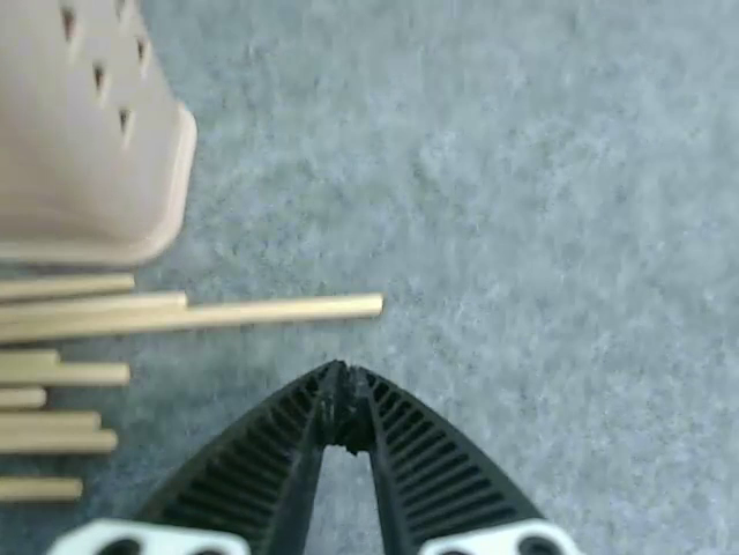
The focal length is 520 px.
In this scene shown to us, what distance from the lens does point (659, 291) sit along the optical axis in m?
0.187

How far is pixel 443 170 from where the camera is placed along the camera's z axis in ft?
0.670

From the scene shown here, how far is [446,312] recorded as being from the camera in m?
0.179

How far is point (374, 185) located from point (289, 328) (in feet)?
0.212

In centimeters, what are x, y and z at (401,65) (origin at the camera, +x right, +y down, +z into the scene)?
(0.8, -9.2, 22.6)

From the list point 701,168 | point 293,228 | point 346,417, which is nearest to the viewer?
point 346,417

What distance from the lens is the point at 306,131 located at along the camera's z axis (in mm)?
208

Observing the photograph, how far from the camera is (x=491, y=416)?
0.544 ft

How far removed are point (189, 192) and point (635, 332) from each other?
0.167m

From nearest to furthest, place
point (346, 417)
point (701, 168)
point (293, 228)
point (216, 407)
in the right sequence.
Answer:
point (346, 417), point (216, 407), point (293, 228), point (701, 168)

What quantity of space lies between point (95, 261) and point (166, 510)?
12.5 centimetres

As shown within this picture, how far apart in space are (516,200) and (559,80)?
6.8 centimetres

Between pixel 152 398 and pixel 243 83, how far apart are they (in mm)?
130

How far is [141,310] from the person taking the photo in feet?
0.559

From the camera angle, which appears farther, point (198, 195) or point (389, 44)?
point (389, 44)

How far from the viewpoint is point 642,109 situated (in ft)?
0.734

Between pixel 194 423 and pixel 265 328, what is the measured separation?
0.036 meters

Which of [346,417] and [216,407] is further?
[216,407]

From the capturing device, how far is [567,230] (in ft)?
0.643

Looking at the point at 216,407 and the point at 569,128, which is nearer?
the point at 216,407

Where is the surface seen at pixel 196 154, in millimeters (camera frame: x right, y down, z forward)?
(-72, -48, 201)

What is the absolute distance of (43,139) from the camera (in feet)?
0.417

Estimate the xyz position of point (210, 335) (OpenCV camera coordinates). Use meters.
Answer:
(-0.057, 0.019, 0.172)
